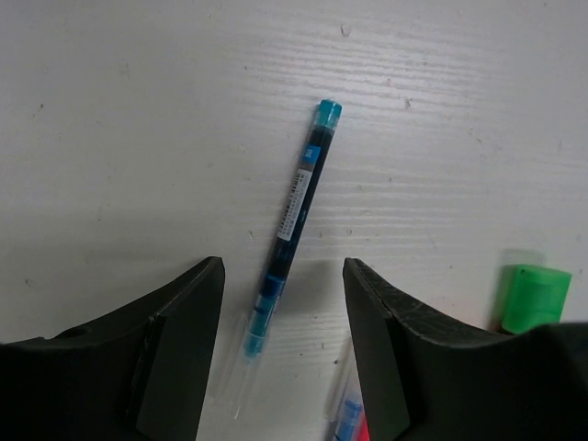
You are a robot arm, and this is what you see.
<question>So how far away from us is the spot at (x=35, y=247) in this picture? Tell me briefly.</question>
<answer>Looking through the camera, the spot at (x=35, y=247) is about 141 mm away.</answer>
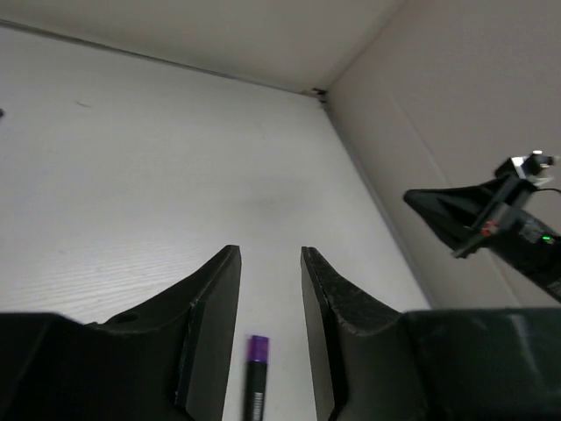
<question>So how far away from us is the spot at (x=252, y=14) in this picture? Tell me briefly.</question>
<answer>Looking through the camera, the spot at (x=252, y=14) is about 621 mm away.</answer>
